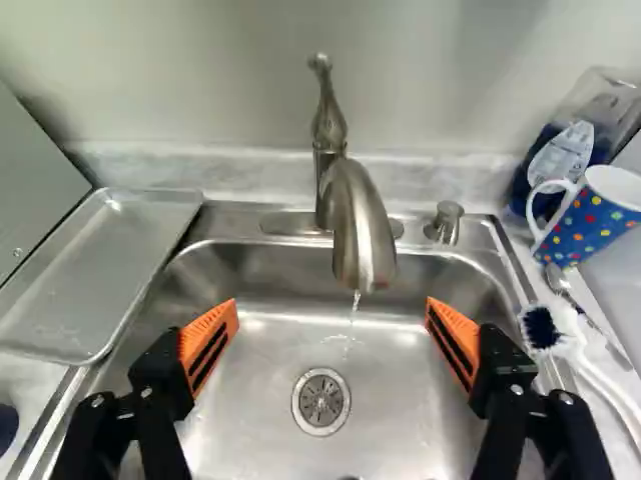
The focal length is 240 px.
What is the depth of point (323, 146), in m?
0.307
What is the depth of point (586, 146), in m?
0.307
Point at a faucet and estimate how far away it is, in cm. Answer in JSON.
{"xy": [364, 235], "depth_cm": 17.5}
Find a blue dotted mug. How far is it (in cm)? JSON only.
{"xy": [588, 223], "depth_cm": 30.7}
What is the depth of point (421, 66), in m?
0.331
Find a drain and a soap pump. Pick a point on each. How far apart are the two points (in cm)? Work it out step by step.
Drain: at (322, 401), depth ≈ 46.1 cm
Soap pump: at (445, 223), depth ≈ 39.9 cm
Gap in the image plane ≈ 39.7 cm
Depth gap = 46.1 - 39.9 = 6.2 cm
Total distance = sqrt(gap in the image plane^2 + depth gap^2) = sqrt(39.7^2 + 6.2^2) = 40.2 cm
